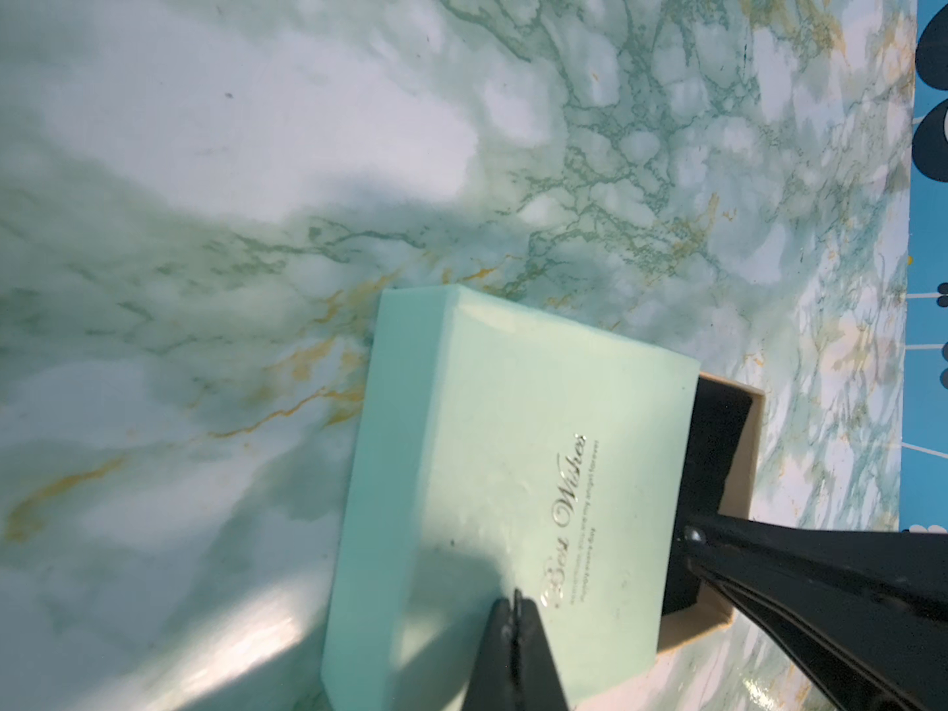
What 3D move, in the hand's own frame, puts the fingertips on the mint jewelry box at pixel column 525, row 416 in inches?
right 0.2, up 1.4 and forward 0.9
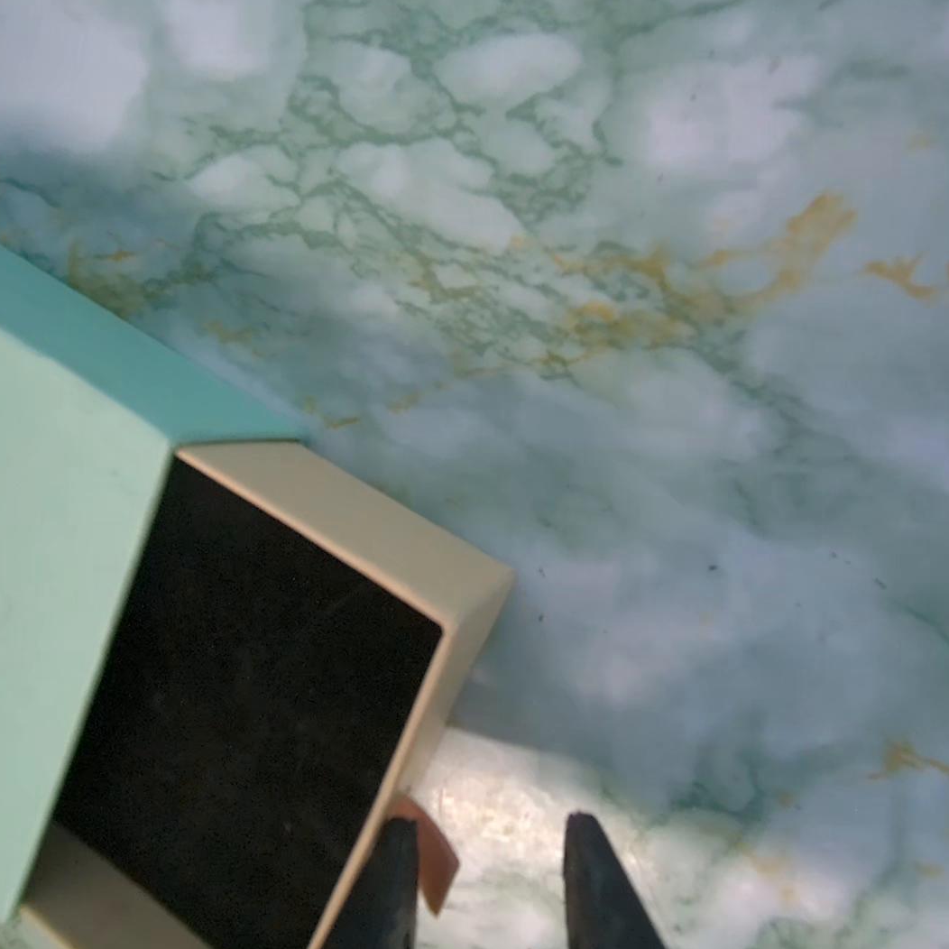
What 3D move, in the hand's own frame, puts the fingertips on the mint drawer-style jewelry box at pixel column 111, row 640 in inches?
left 2.3, up 1.1 and forward 0.5
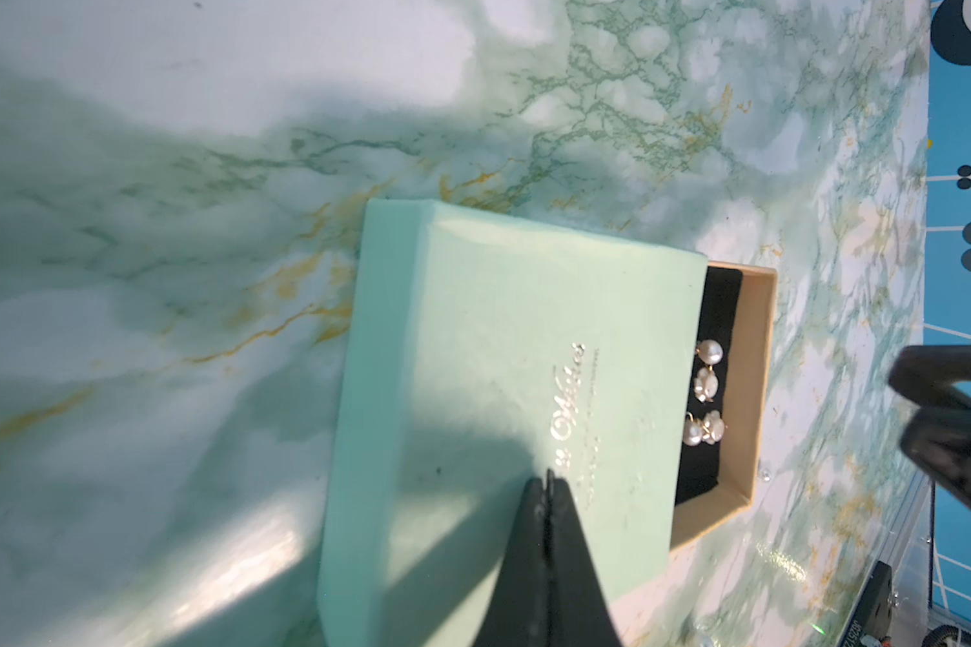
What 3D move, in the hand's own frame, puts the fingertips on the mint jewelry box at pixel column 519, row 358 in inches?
left 0.1, up 1.1 and forward 0.5
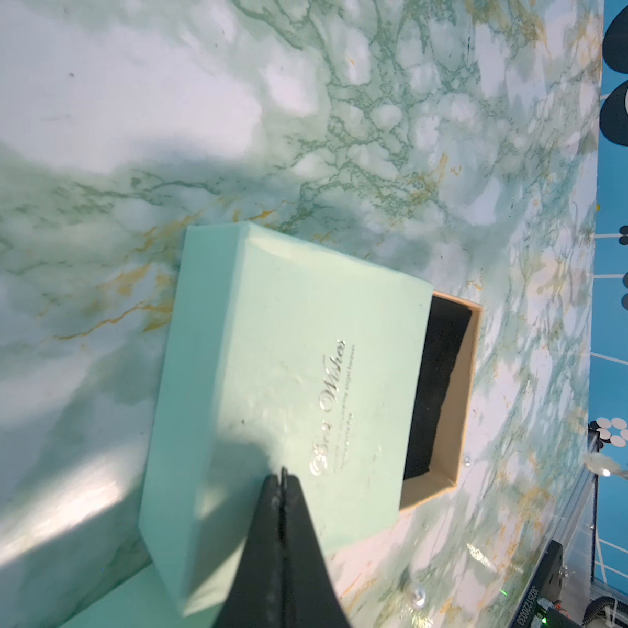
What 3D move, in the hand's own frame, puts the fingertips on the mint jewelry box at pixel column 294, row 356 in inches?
right 0.3, up 1.2 and forward 0.8
